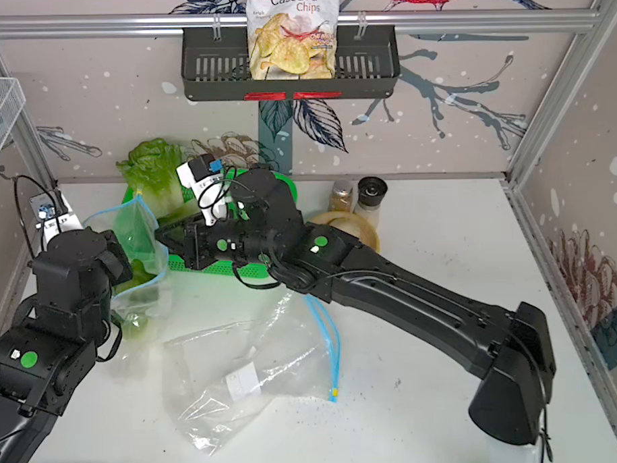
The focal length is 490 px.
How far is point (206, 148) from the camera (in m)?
1.225
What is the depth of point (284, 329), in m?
0.923
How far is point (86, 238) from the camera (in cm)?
50.4
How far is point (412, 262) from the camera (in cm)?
107.1
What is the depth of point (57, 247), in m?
0.488
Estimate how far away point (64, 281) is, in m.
0.462
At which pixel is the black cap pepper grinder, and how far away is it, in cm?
(373, 189), 105.4 cm
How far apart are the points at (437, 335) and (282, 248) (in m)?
0.195
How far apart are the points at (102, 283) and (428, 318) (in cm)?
33.7
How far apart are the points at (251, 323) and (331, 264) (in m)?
0.458
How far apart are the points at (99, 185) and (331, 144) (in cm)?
60.1
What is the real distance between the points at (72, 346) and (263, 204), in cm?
24.5
